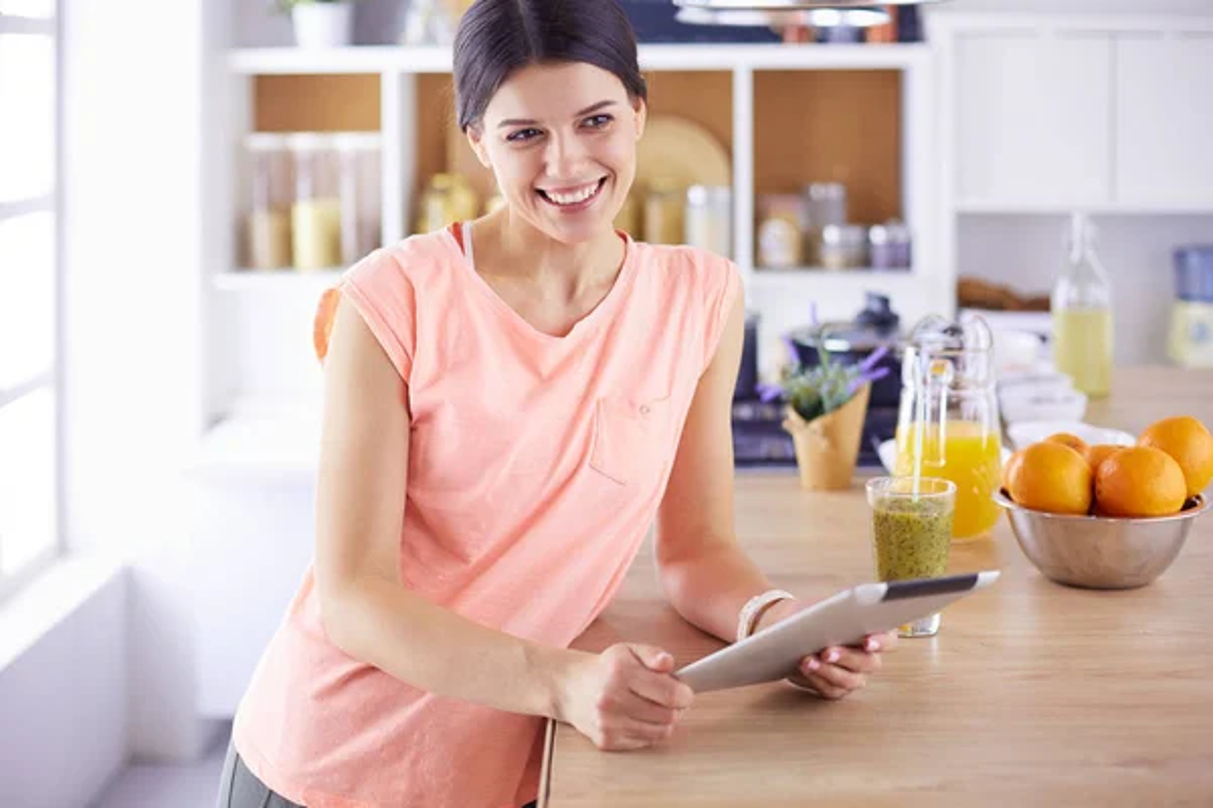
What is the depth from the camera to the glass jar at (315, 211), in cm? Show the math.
Opposite edges: (313, 134), (317, 271)
Physical size across the line of sight ~ 37.4 cm
Size in the image = sqrt((317 - 313)**2 + (271 - 134)**2) = 137 px
Focal length ~ 1560 px
Distance = focal length * physical size / size in the image = 1560 * 37.4 / 137 = 425.9 cm
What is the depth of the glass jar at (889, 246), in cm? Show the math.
Opposite edges: (890, 221), (889, 270)
Physical size across the line of sight ~ 13.1 cm
Size in the image = sqrt((890 - 889)**2 + (270 - 221)**2) = 49 px
Distance = focal length * physical size / size in the image = 1560 * 13.1 / 49 = 417.1 cm
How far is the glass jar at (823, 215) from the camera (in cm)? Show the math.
Opposite edges: (816, 181), (820, 264)
Physical size across the line of sight ~ 23.2 cm
Size in the image = sqrt((820 - 816)**2 + (264 - 181)**2) = 83 px
Distance = focal length * physical size / size in the image = 1560 * 23.2 / 83 = 436.0 cm
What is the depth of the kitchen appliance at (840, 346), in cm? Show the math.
Opposite edges: (869, 294), (869, 463)
Physical size across the line of sight ~ 28.5 cm
Size in the image = 463 - 294 = 169 px
Distance = focal length * physical size / size in the image = 1560 * 28.5 / 169 = 263.1 cm
